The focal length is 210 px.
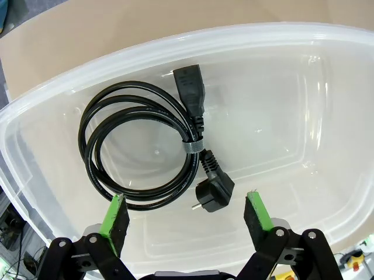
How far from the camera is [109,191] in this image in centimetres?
24.4

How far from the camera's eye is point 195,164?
0.202 m

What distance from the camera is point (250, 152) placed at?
0.241m

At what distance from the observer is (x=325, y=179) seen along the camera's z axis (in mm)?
223

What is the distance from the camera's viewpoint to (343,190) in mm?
194

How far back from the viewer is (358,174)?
0.171m

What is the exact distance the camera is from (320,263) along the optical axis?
6.8 centimetres

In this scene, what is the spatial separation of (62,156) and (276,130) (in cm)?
24.3

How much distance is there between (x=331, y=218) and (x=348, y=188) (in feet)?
0.133

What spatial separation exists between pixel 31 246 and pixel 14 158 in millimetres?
1730

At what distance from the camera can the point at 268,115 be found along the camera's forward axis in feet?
0.716

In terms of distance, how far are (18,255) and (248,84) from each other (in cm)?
135.3

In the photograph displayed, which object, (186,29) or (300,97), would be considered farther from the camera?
(300,97)

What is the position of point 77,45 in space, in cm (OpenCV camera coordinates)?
(-11.0, -10.2, 18.1)

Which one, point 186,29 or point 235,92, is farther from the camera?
point 235,92

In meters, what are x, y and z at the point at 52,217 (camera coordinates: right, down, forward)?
(-0.127, 0.070, 0.165)

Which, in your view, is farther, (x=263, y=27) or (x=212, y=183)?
(x=212, y=183)

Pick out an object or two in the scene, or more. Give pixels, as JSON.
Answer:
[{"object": "coiled black power cable", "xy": [145, 146]}]
